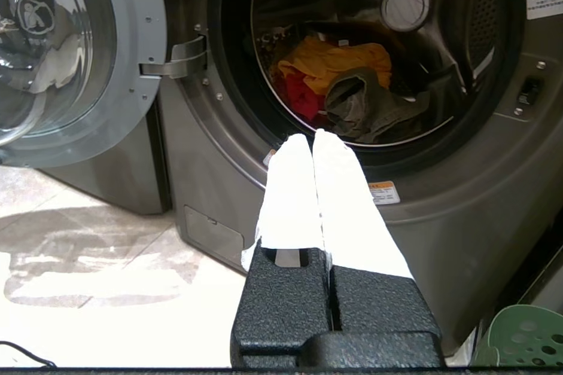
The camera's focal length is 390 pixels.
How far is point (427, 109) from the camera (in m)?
0.837
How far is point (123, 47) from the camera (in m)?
0.569
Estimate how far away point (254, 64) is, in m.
0.705
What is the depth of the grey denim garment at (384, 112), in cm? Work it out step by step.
True size ≈ 21.1 cm
Opposite edges: (328, 92), (420, 126)
Size in pixels = √((420 − 328)² + (126 − 92)²) = 98 px
Distance from the camera = focal length × true size ÷ size in pixels = 390 × 21.1 ÷ 98 = 84.0 cm
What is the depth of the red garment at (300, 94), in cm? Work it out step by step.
True size ≈ 11.3 cm
Opposite edges: (285, 77), (317, 113)
Size in pixels = √((317 − 285)² + (113 − 77)²) = 48 px
Distance from the camera = focal length × true size ÷ size in pixels = 390 × 11.3 ÷ 48 = 91.8 cm
